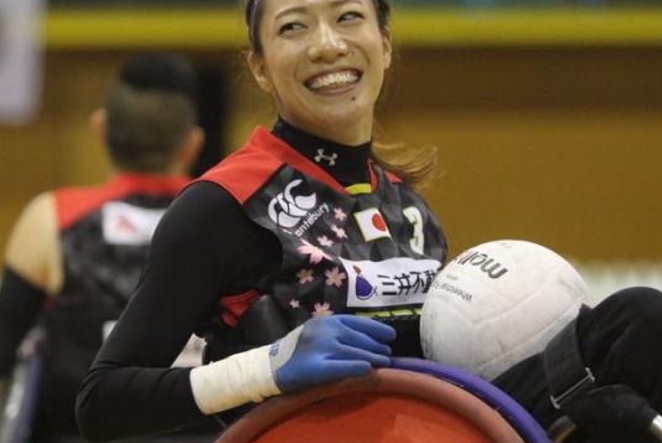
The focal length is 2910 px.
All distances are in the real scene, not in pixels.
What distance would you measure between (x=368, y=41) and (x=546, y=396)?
93 centimetres

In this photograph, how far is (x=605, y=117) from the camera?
2357 centimetres

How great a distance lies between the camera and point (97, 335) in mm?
7856

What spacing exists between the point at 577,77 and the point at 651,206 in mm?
1230

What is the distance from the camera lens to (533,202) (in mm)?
23481

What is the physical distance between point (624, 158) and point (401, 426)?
19.5 metres

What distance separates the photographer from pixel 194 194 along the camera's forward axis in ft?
15.2

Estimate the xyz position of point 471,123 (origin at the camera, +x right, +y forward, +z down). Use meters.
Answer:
(1.13, 23.44, -0.79)

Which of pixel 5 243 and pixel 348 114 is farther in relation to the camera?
pixel 5 243

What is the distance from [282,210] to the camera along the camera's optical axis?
480 centimetres

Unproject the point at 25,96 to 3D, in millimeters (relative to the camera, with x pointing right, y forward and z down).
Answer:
(-2283, 21771, -936)

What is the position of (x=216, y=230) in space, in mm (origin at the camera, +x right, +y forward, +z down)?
(-180, 4581, 14)

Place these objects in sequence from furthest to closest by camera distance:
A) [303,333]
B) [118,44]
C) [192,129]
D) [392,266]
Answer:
[118,44] > [192,129] > [392,266] > [303,333]

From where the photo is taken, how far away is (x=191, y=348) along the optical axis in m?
7.32

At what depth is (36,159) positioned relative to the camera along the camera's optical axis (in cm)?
2361

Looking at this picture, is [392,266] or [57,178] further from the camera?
[57,178]

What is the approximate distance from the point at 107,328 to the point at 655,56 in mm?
16022

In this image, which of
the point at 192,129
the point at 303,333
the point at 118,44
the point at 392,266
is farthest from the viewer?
the point at 118,44

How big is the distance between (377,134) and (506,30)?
655 inches

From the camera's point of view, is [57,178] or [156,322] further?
[57,178]

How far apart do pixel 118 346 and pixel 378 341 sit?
1.56ft

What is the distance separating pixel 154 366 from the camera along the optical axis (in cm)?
450

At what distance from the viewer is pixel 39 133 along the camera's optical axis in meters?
23.7
